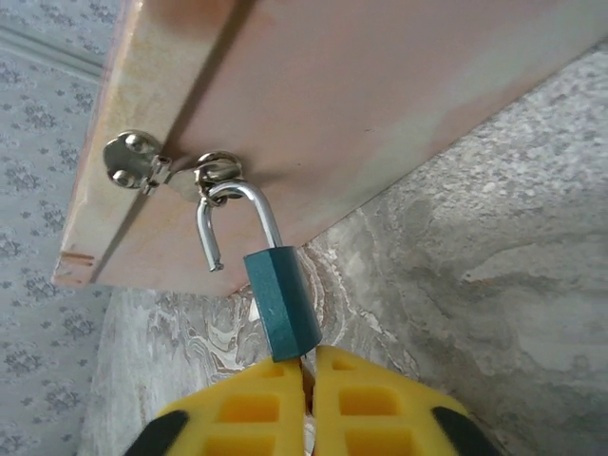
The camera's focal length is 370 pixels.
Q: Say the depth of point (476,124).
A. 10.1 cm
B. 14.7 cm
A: A
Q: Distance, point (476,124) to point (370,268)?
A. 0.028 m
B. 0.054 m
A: B
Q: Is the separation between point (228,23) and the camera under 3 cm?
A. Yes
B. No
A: B
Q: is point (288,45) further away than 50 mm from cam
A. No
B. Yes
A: B
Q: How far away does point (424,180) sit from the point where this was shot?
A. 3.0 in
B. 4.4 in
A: B
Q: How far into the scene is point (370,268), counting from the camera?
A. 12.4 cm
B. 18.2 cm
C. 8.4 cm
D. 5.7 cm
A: A
